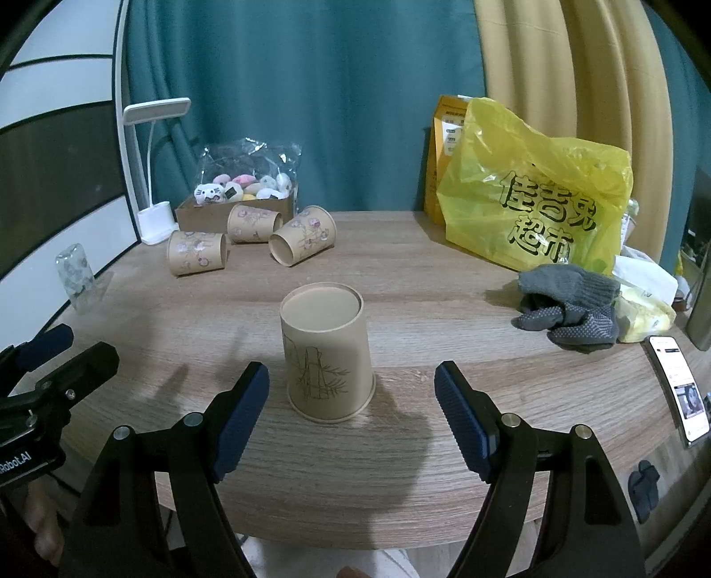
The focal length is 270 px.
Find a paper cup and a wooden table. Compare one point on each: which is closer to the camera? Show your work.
Paper cup: pixel (327, 351), depth ≈ 15.7 cm
Wooden table: pixel (445, 285), depth ≈ 33.5 cm
Depths: 15.7 < 33.5
Answer: paper cup
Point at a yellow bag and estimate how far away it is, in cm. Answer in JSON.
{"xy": [533, 196], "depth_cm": 32.6}
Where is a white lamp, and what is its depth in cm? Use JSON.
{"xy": [149, 178], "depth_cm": 47.8}
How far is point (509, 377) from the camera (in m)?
0.207
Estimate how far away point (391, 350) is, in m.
0.247
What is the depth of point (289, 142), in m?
0.529
